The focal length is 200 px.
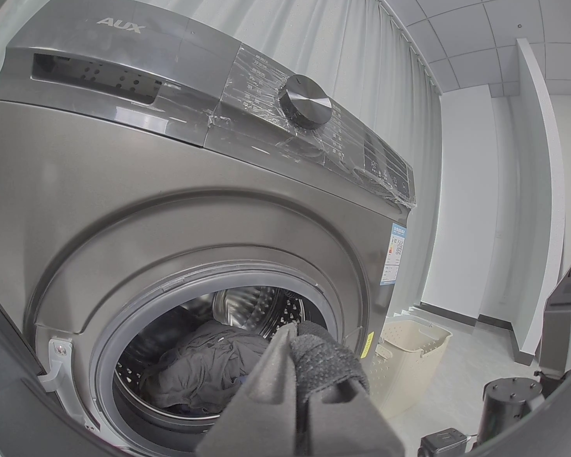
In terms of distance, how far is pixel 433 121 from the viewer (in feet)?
6.255

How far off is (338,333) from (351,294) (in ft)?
0.212

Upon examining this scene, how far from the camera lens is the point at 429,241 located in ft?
6.767

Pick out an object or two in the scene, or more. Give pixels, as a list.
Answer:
- cloth [323, 362]

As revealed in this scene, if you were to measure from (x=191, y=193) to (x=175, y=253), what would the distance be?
0.051 m

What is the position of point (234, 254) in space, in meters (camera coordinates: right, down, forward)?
(-0.047, 0.025, 0.184)

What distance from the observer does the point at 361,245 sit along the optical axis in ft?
0.897

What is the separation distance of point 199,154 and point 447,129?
3.239 metres

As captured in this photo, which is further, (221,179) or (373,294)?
(373,294)

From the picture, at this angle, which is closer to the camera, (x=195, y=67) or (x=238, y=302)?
(x=195, y=67)

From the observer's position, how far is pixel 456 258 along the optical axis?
185.7cm

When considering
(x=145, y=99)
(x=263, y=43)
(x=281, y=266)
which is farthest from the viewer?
(x=263, y=43)

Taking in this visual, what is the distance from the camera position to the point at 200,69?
0.128 metres

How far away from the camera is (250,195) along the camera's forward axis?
17.9 cm

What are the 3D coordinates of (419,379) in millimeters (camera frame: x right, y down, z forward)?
(505, 590, 573)

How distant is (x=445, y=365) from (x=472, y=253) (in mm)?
1482

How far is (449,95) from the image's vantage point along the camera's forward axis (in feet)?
6.658

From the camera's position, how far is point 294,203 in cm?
20.2
